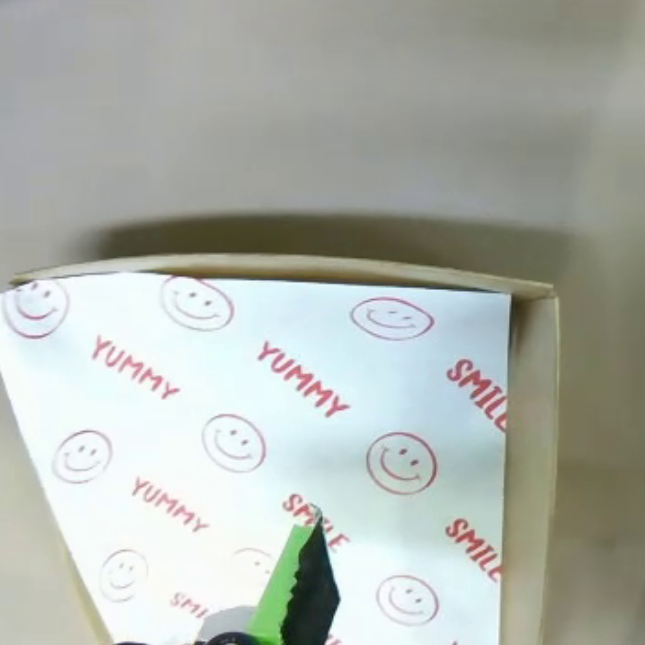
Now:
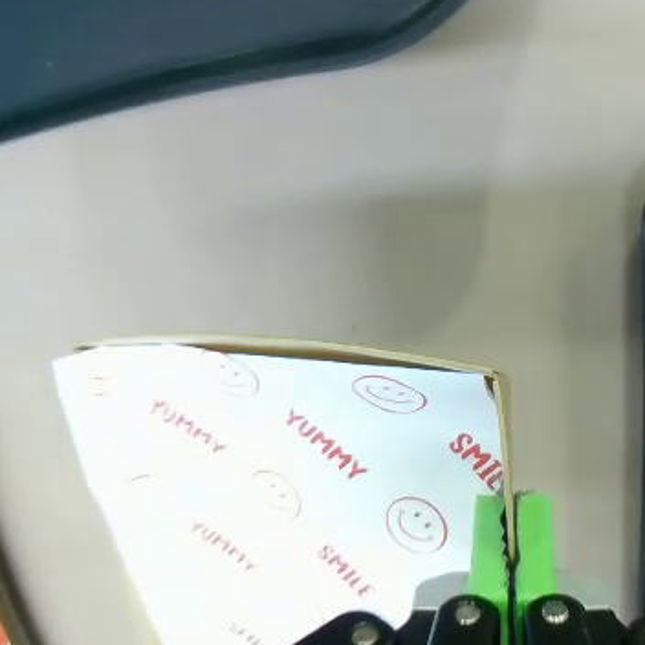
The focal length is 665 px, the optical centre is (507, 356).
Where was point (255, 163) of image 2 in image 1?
[81, 106]
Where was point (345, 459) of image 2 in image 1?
moved
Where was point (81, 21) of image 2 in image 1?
out of view
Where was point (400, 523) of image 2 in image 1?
moved
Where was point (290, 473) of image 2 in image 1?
moved
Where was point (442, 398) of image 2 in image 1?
moved
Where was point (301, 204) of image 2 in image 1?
[150, 188]
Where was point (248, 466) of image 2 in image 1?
moved
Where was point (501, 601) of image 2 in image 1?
on the gripper
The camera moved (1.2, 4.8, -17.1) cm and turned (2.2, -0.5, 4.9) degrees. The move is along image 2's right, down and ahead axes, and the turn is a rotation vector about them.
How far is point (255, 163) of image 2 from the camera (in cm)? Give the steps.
Same point in image 1: (81, 106)
Lens distortion: too large to triangulate
Depth ≈ 31.8 cm
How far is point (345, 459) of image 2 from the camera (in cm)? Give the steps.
Same point in image 1: it moved, so can't triangulate
Depth ≈ 14.9 cm
